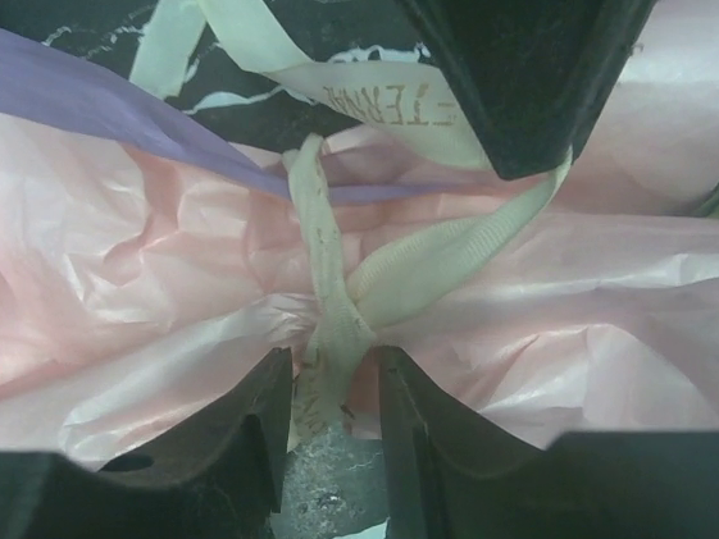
Which has the lower depth value, the spot at pixel (46, 150) or the spot at pixel (614, 360)?
The spot at pixel (614, 360)
From the camera, how far is the spot at pixel (294, 345) in cm?
About 16.1 cm
what depth is the spot at pixel (685, 82) at
Answer in cm.
About 16.8 cm
